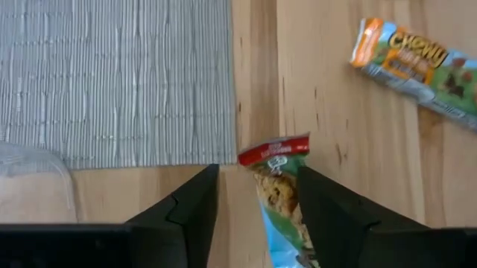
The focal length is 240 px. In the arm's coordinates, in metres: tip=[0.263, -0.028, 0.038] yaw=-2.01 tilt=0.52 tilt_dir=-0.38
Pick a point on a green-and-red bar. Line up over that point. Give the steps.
Green-and-red bar: at (279, 185)
Going straight down, the gripper lands at: (259, 178)
Gap right in the picture ≈ 0.011 m
Gap up in the picture ≈ -0.004 m
Picture right, in the arm's axes = (cos(yaw), sin(yaw)) = (cos(-2.01), sin(-2.01)) = (-0.425, -0.905)
Picture up, in the arm's axes = (-sin(yaw), cos(yaw)) = (0.905, -0.425)
Move = gap right * picture right + gap up * picture up = 0.011 * (-0.425, -0.905) + (-0.004) * (0.905, -0.425) = (-0.008, -0.008) m
Target = tip + move = (0.263, -0.028) + (-0.008, -0.008) = (0.255, -0.036) m
Length of the move = sqrt((-0.008)^2 + (-0.008)^2) = 0.011 m
Lined up before the move (within 0.02 m)? 0.011 < 0.02, so yes
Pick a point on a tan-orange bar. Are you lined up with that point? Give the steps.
Tan-orange bar: at (414, 63)
Going straight down, the gripper lands at: (259, 178)
Gap right in the picture ≈ 0.091 m
Gap up in the picture ≈ 0.066 m
Picture right, in the arm's axes = (cos(yaw), sin(yaw)) = (cos(-2.01), sin(-2.01)) = (-0.425, -0.905)
Picture up, in the arm's axes = (-sin(yaw), cos(yaw)) = (0.905, -0.425)
Move = gap right * picture right + gap up * picture up = 0.091 * (-0.425, -0.905) + 0.066 * (0.905, -0.425) = (0.021, -0.110) m
Target = tip + move = (0.263, -0.028) + (0.021, -0.110) = (0.284, -0.138) m
Length of the move = sqrt(0.021^2 + (-0.110)^2) = 0.112 m
Lined up (within 0.02 m)? 0.112 >= 0.02, so no
